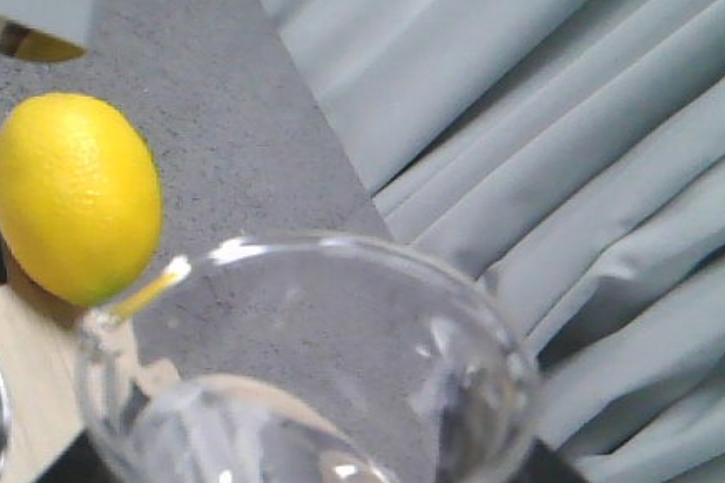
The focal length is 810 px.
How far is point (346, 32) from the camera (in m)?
0.727
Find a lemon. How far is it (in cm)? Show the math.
Location: (75, 197)
Endpoints: (30, 99), (123, 287)
Span in the image = sqrt((123 - 30)**2 + (287 - 99)**2) = 210 px
Actual span ~ 8.1 cm
Depth = focal length * actual span / span in the image = 810 * 8.1 / 210 = 31.2 cm
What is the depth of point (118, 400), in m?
0.101
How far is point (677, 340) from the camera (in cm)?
51.9
